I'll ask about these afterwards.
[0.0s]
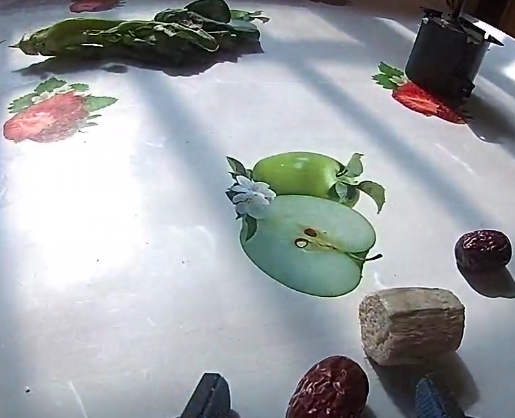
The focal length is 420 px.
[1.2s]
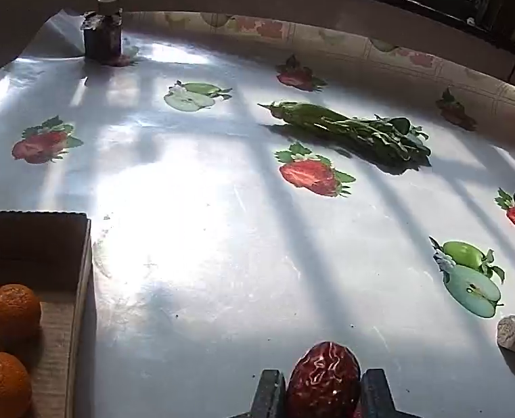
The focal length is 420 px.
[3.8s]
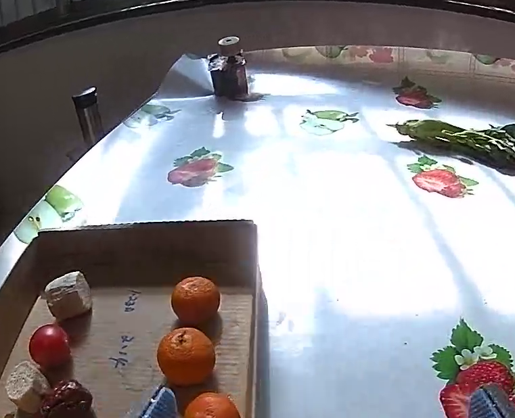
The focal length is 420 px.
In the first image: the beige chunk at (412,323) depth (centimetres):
12.0
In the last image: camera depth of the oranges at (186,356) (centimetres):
22.6
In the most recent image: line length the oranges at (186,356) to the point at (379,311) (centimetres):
13.5
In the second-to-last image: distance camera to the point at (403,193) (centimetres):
39.7
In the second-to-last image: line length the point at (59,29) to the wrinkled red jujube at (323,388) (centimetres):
65.1
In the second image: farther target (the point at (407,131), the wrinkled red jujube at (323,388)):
point at (407,131)
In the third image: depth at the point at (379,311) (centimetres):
27.3
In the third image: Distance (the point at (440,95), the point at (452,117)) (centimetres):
8.6
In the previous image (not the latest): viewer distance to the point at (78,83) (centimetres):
48.7
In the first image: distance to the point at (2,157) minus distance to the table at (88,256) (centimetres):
4.4
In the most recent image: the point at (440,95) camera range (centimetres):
62.2
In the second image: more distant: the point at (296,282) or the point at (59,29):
point at (59,29)
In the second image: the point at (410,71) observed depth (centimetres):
61.8
